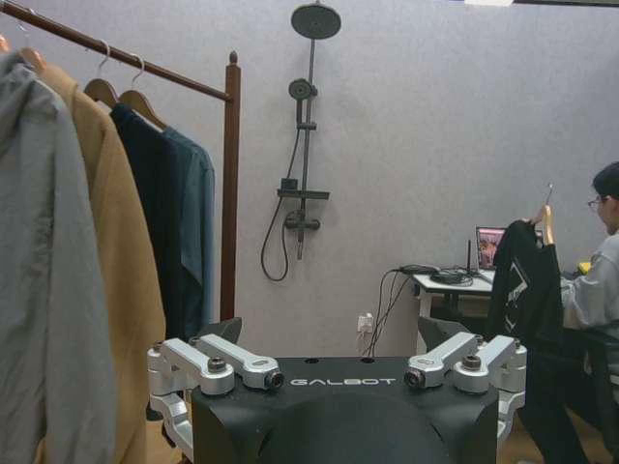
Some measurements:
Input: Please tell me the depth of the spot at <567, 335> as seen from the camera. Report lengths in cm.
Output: about 124.7 cm
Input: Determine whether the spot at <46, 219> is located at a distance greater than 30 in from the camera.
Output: no
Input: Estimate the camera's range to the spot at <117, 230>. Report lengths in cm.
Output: about 63.0 cm
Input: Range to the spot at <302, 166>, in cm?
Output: about 208.7 cm
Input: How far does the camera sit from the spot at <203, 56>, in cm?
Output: about 204.4 cm
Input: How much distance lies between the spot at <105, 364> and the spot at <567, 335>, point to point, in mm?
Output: about 1348 mm
